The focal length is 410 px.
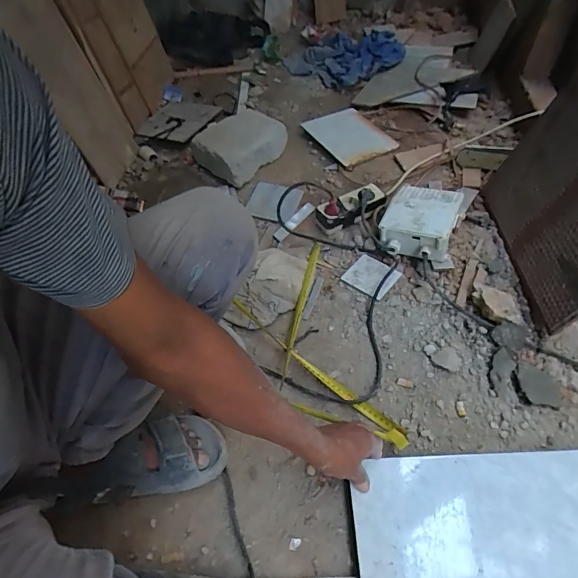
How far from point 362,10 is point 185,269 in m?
1.636

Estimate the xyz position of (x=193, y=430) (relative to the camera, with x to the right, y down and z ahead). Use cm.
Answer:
(-14.7, 21.6, 62.1)

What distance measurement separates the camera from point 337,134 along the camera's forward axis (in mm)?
1122

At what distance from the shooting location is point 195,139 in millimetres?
1015

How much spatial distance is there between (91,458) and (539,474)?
587mm

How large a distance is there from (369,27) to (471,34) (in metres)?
0.355

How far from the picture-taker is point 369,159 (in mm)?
1063

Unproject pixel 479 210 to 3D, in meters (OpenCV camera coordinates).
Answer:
(0.417, -0.171, 0.892)

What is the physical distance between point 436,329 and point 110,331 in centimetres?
58.0

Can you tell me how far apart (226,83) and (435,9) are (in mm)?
726

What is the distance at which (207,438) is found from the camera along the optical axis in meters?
0.611

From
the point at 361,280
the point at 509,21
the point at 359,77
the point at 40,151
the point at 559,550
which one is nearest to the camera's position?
the point at 40,151

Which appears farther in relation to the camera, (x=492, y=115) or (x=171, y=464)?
(x=492, y=115)

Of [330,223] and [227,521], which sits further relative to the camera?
[330,223]

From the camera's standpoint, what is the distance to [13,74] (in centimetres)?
20.7

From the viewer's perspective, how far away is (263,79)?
1345 millimetres

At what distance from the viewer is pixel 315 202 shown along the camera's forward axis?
955 mm

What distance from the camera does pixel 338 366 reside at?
0.703 m

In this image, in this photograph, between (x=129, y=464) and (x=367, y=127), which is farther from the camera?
(x=367, y=127)

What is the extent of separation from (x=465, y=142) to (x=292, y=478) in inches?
36.17

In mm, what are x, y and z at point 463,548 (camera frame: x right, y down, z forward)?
(216, 323, 500)

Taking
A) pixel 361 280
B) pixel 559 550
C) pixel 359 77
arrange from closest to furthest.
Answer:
pixel 559 550, pixel 361 280, pixel 359 77

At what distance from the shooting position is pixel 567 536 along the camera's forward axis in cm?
50.6
